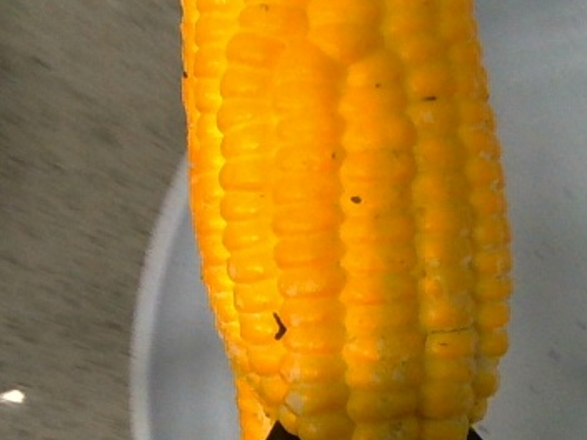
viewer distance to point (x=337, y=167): 8.0 centimeters
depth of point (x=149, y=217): 20.9 centimeters
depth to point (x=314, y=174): 8.0 centimeters
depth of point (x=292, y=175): 8.1 centimeters
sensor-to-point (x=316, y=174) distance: 8.0 centimeters
